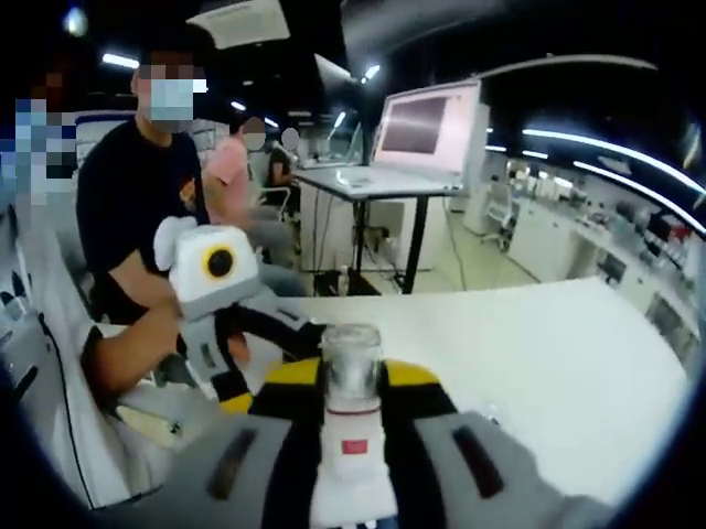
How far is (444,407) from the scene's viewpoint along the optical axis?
6.4 centimetres

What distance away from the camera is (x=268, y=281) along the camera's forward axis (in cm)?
74.5

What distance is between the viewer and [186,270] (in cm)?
13.7

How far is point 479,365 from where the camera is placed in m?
0.248

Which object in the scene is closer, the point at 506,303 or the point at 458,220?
the point at 506,303

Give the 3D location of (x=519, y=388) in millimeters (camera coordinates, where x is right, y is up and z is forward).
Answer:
(213, -162, 203)

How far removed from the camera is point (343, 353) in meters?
0.104

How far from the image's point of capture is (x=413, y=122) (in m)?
0.501

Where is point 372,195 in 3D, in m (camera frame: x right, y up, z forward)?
(0.031, 0.097, 0.332)

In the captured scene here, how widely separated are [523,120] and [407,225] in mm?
4261

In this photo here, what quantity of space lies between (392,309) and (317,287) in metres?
1.365

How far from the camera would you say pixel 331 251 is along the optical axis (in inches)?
72.07

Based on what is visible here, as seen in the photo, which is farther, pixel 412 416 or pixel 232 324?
pixel 232 324

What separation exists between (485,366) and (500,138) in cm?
537.8

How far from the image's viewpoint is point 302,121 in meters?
4.514

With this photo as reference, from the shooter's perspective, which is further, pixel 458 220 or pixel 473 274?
pixel 458 220

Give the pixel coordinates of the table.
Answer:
(574, 353)

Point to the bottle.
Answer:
[351, 441]

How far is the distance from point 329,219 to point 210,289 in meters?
1.601
